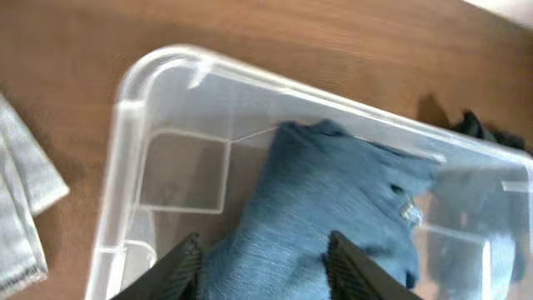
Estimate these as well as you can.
Which way should the container near [125, 108] slide to get closer to the centre of the photo, right or left? -> right
Is the claim 'the grey cloth near [20, 207] is not on the right side of the photo' correct? -> yes
